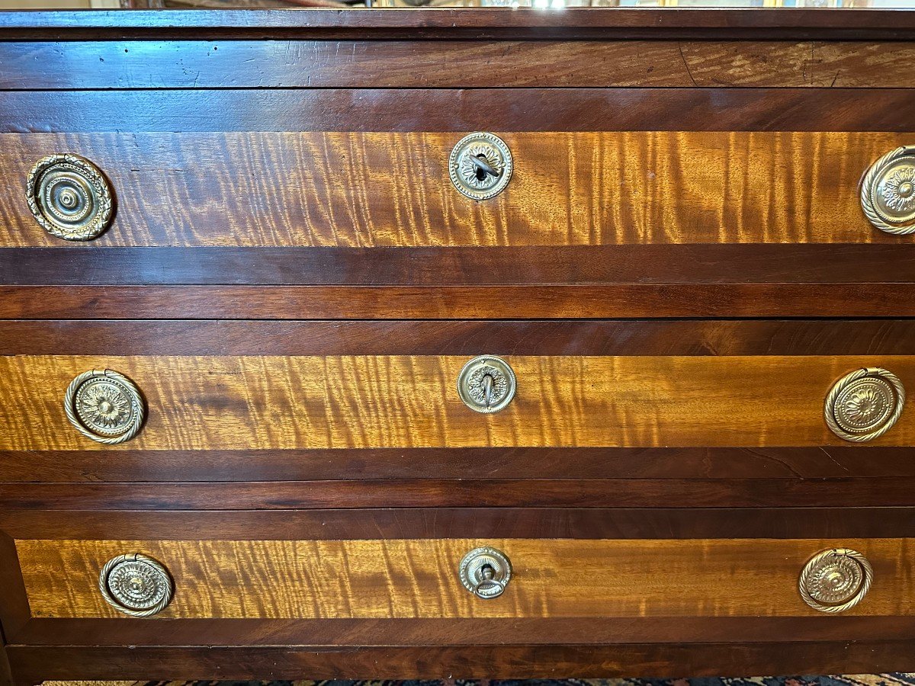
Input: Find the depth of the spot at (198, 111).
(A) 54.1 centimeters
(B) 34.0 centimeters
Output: (A)
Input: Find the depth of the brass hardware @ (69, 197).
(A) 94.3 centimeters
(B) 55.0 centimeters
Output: (B)
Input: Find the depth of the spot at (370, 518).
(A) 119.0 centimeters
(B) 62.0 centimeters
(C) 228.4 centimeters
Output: (B)
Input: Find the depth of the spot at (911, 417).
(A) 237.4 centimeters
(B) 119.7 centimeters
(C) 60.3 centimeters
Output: (C)
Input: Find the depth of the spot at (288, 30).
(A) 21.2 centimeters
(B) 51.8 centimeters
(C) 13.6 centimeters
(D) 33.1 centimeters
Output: (B)
